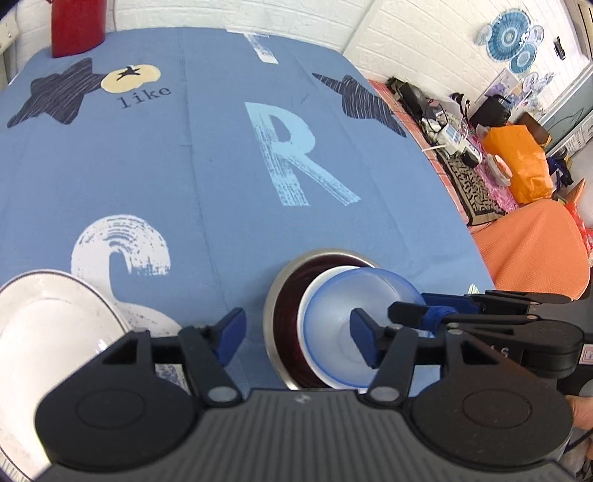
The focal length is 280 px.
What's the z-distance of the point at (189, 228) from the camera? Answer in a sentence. The point at (189, 228) lies at roughly 10.1 in from the camera.
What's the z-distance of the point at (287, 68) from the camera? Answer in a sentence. The point at (287, 68) lies at roughly 19.5 in from the camera.
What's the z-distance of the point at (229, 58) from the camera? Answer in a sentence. The point at (229, 58) lies at roughly 17.5 in from the camera.
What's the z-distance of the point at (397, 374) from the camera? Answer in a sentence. The point at (397, 374) lies at roughly 2.7 in from the camera.
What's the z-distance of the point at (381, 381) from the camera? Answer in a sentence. The point at (381, 381) lies at roughly 2.5 in from the camera.
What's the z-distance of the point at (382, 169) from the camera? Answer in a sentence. The point at (382, 169) lies at roughly 17.0 in from the camera.
